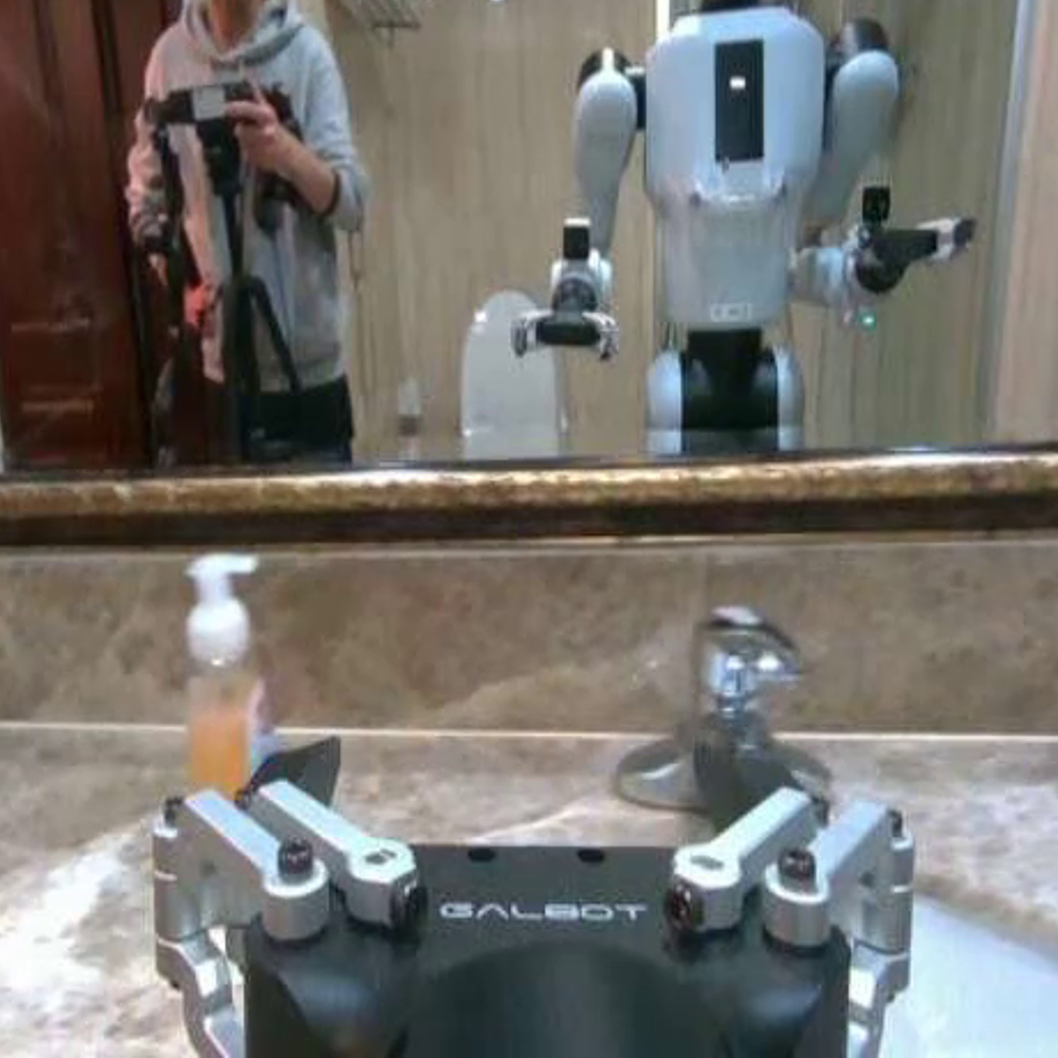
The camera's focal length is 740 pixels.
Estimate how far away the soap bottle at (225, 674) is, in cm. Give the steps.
Real span ≈ 4.1 cm
Edge pixels: (191, 675), (260, 674)
Span in the image = √((260 - 191)² + (675 - 674)²) = 69 px
Depth = focal length · real span / span in the image = 740 · 4.1 / 69 = 44.0 cm
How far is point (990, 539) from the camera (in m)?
0.48
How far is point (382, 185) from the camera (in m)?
2.44
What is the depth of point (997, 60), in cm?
172.2
